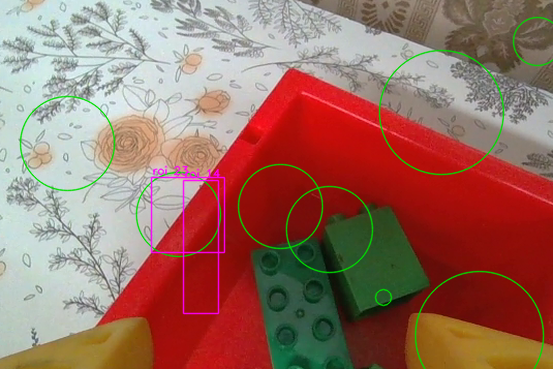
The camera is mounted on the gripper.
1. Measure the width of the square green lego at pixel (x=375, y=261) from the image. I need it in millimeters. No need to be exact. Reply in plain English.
35mm, roughly.
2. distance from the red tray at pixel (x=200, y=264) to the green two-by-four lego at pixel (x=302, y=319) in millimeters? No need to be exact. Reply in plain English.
I'd say 54mm.
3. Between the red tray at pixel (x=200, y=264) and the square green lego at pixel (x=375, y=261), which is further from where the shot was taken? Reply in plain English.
Probably the square green lego.
